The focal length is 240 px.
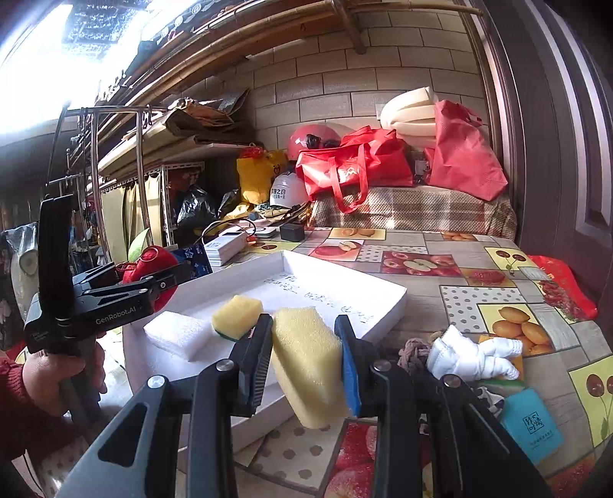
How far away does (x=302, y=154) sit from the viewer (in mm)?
844

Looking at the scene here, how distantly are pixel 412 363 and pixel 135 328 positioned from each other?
34.8 cm

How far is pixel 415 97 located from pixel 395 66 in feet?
1.352

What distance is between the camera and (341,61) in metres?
0.878

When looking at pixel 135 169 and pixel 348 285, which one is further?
pixel 135 169

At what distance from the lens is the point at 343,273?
343mm

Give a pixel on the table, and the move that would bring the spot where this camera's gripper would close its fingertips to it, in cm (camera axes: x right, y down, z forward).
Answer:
[494,245], offset (49.0, -7.3, 33.0)

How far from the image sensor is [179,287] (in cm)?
32.4

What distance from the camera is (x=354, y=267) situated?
0.449m

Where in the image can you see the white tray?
[387,303]

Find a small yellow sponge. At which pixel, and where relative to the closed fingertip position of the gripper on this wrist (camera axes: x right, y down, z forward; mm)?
(238, 314), offset (-78, 28, 138)

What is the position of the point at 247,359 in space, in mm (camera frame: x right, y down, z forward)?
(-22, 38, 84)

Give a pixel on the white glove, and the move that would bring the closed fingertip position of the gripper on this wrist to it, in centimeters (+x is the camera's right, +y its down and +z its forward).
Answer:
(471, 353), offset (12.7, 3.5, 0.7)

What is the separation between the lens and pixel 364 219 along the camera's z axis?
31.43 inches

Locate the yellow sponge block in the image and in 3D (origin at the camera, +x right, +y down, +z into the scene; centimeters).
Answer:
(307, 360), at (0.2, 4.4, 9.8)

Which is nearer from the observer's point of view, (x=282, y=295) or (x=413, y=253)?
(x=282, y=295)

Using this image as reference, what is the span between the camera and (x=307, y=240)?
64.8 cm

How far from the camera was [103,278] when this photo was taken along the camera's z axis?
0.175 metres

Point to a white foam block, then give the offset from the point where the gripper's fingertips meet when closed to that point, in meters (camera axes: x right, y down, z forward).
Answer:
(174,333), offset (-0.153, 0.051, 0.112)

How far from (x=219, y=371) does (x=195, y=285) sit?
0.986 ft

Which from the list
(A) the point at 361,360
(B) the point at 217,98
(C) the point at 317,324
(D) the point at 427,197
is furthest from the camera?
(B) the point at 217,98

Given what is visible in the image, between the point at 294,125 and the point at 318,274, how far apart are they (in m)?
1.029

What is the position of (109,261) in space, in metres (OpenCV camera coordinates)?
(-0.782, 0.005, 0.717)
